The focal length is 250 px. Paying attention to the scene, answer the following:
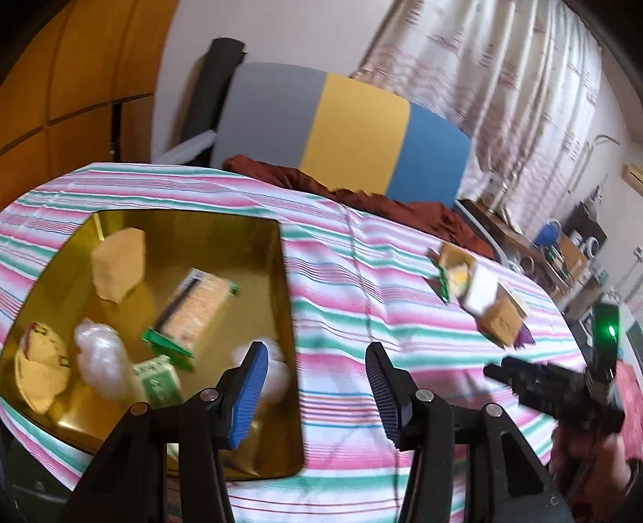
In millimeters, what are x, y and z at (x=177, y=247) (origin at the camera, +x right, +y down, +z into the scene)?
(-181, -44, 285)

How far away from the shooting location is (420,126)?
843mm

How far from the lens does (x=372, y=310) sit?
11.44 inches

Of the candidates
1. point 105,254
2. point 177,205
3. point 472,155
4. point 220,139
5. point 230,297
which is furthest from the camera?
point 472,155

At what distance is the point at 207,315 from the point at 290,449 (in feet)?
0.449

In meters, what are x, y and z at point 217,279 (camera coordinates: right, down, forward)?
(-0.103, -0.001, 0.245)

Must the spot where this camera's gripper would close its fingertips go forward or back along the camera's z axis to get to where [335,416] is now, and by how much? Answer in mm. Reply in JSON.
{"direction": "forward", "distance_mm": 55}

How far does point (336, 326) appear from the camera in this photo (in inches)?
10.32

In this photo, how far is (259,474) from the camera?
0.444ft

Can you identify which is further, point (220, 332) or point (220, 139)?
point (220, 139)

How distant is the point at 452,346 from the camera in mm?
286

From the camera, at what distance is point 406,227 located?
0.528 metres

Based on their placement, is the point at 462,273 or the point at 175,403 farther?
the point at 462,273

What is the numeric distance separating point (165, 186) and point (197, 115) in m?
0.724

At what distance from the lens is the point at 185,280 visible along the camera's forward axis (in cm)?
22.8

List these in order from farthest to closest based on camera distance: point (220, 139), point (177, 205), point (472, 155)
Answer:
point (472, 155) → point (220, 139) → point (177, 205)

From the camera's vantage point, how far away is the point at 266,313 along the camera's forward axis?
253 millimetres

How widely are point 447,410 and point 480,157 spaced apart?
149.8 centimetres

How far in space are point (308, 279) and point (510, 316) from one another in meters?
0.334

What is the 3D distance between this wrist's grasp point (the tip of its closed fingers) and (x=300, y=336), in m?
0.110

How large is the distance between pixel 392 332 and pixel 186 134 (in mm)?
1130

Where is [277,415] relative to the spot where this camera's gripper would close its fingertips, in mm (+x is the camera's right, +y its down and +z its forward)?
(-31, 73, 45)

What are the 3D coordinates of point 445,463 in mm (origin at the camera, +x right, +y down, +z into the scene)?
(33, 47, 44)

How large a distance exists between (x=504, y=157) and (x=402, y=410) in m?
1.538

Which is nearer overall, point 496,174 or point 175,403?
point 175,403

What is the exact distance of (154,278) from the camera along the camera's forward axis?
0.240 meters

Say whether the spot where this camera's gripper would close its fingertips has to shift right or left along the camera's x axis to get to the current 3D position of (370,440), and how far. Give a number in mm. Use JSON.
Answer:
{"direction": "right", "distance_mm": 46}
